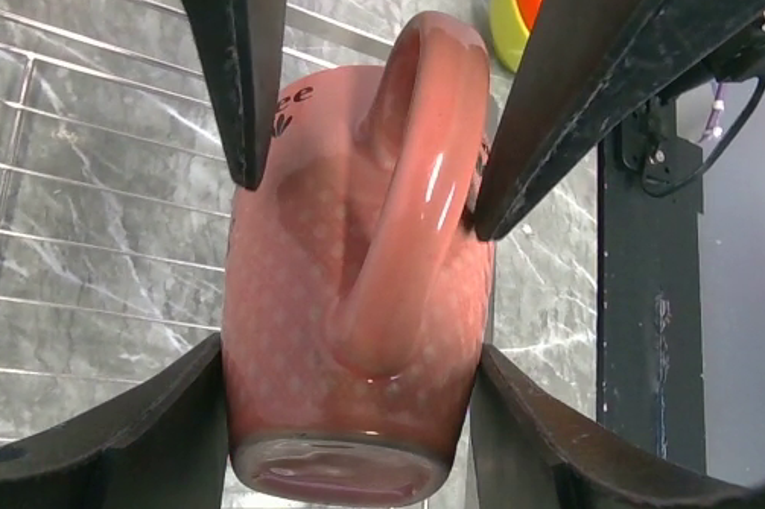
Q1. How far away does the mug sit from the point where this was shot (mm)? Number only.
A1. 110

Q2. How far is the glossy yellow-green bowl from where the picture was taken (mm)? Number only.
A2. 405

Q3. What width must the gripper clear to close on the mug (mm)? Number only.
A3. 56

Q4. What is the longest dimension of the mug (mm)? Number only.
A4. 99

